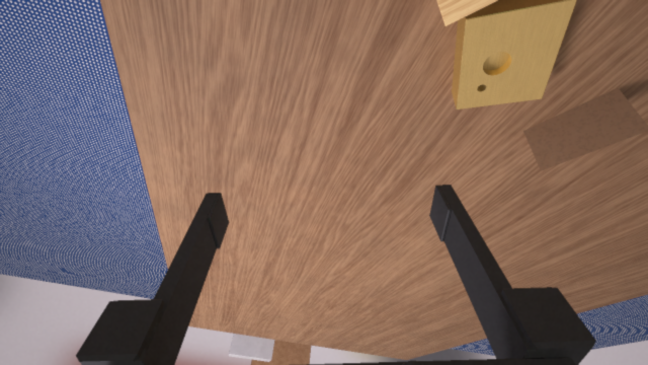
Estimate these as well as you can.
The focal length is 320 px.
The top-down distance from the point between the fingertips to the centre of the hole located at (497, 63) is 0.115 m.
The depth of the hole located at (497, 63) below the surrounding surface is 0.007 m.
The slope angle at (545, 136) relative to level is 90 deg.
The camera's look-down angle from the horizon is 38 deg.
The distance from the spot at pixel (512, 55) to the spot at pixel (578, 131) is 0.107 m.
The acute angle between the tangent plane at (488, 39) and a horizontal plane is 0 deg.
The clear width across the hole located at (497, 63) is 0.019 m.
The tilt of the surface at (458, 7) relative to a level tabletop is 0 deg.
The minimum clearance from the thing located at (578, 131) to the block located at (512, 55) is 0.053 m.
